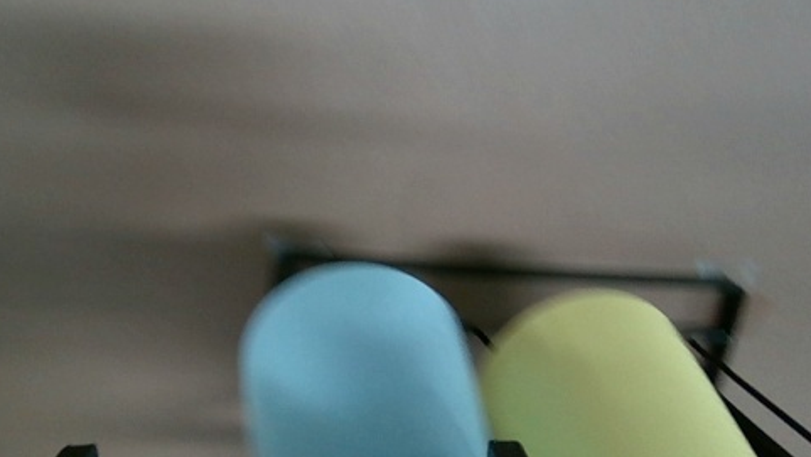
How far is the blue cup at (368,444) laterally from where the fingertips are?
Maybe 18 mm to the right.
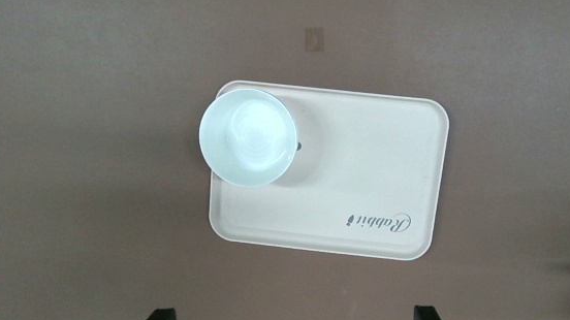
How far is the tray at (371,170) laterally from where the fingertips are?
Maybe 75 mm to the right.
